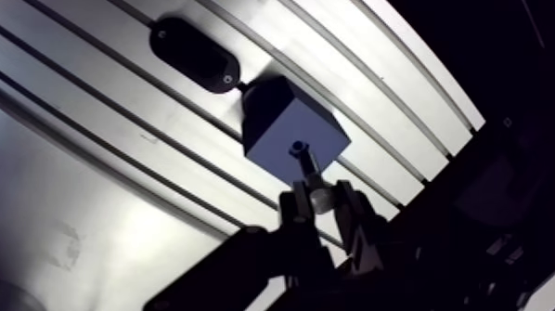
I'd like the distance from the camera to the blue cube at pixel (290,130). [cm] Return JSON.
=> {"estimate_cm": 33}
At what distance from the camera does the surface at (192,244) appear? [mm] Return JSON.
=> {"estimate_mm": 457}
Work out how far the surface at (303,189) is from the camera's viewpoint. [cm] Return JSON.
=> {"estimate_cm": 17}
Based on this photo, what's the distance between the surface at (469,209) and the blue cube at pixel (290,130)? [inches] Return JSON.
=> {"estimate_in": 43}
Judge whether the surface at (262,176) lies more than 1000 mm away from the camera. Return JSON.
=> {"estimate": false}
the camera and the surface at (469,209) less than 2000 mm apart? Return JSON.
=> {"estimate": true}
